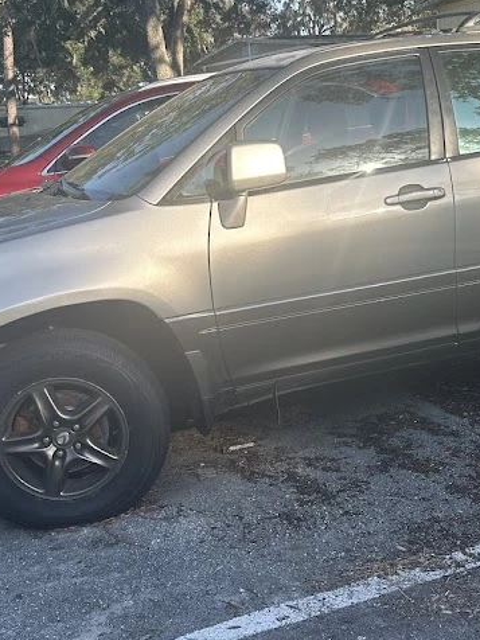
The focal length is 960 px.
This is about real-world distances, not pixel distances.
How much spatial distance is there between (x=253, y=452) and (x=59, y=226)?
1.45 meters

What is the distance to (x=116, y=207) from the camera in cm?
396

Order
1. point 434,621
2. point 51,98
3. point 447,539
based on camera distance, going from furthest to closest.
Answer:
point 51,98 > point 447,539 > point 434,621

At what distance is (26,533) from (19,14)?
30161 mm

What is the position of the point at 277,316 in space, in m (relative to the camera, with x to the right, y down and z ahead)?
(0.16, -0.01, 4.04)

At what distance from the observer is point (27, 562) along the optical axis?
362 centimetres

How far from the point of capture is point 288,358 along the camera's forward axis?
4.12 metres

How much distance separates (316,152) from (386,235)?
47 cm

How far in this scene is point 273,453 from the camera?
4.53 metres

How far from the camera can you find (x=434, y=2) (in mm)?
20662

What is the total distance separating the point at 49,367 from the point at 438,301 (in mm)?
1743

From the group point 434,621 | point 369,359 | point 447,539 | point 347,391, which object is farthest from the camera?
point 347,391

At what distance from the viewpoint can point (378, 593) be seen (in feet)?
10.4

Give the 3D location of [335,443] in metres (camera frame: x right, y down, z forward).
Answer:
(0.46, 0.59, 4.58)

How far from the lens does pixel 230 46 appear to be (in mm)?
23244

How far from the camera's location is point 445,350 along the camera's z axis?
4.42 m

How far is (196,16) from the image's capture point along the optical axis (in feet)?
107

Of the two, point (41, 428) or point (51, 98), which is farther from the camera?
point (51, 98)

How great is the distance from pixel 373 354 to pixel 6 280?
1.61 meters

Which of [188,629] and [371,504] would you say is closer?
[188,629]

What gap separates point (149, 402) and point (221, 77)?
1.88 m

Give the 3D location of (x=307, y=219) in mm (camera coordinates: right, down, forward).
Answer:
(283, -421, 4032)

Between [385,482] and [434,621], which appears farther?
[385,482]
